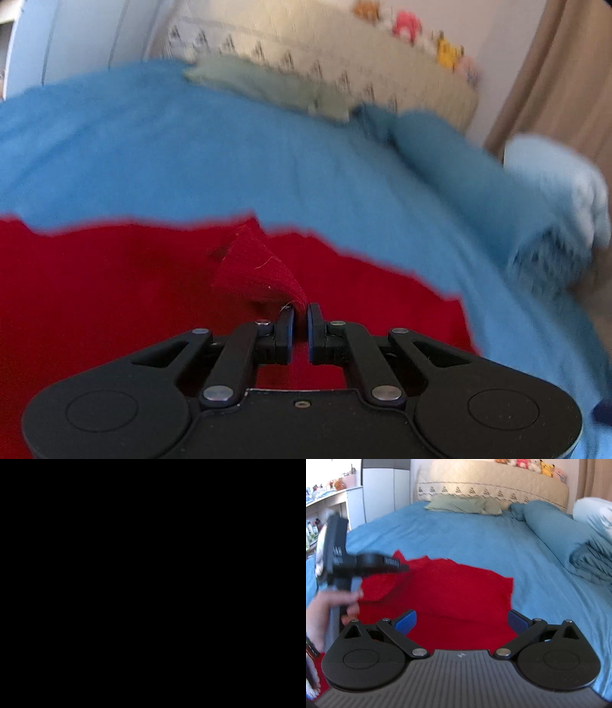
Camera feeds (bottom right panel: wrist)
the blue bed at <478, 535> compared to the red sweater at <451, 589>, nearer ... The red sweater
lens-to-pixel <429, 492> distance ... 139.0 centimeters
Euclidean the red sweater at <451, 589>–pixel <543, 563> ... 36.1 centimeters
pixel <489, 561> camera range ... 46.5 centimeters
